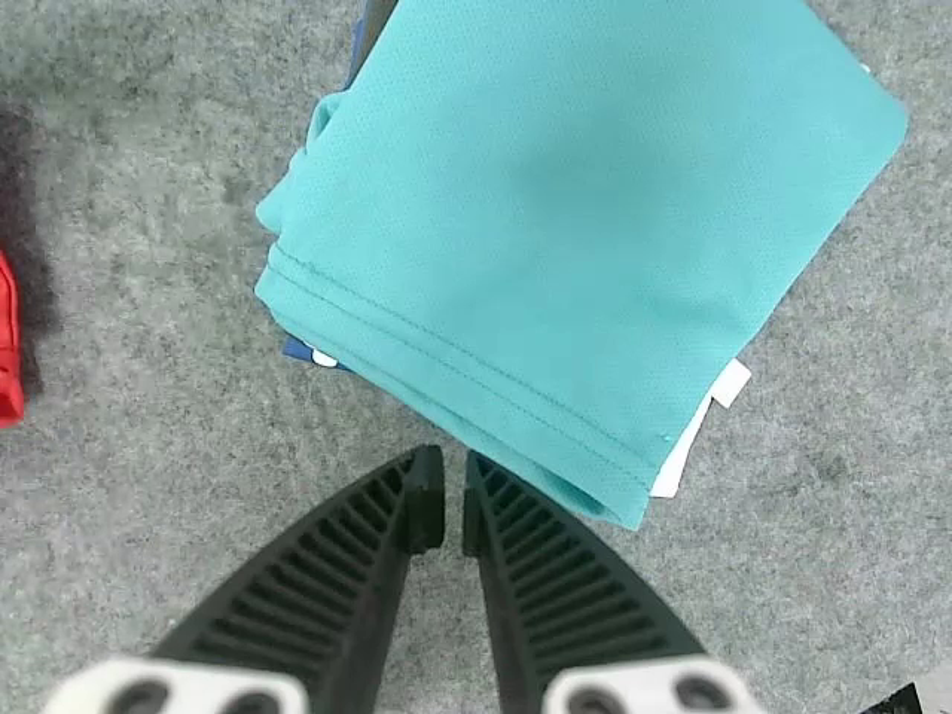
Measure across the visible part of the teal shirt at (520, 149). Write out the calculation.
Physical size ≈ 14.0 cm
Endpoints: (373, 48), (766, 319)
Size in pixels = sqrt((766 - 373)^2 + (319 - 48)^2) = 477 px
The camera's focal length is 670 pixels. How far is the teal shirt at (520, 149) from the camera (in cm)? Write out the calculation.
Distance = focal length * physical size / size in pixels = 670 * 14.0 / 477 = 19.7 cm
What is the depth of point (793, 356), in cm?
28.9
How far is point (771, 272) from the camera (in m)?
0.200
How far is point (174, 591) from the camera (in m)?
0.271
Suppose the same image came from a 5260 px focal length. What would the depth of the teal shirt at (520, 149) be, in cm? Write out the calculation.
Distance = focal length * physical size / size in pixels = 5260 * 14.0 / 477 = 154.4 cm
